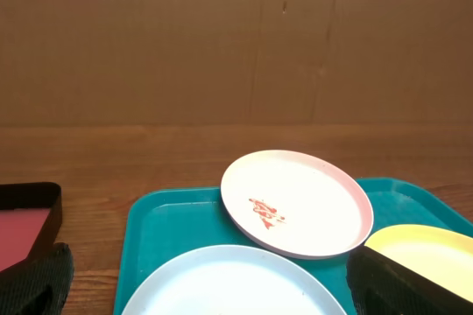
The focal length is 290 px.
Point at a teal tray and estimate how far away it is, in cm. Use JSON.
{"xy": [180, 222], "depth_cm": 34.7}
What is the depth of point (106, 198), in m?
0.389
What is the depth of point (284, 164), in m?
0.419
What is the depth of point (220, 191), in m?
0.355
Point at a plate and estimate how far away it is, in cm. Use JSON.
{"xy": [299, 206], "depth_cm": 37.2}
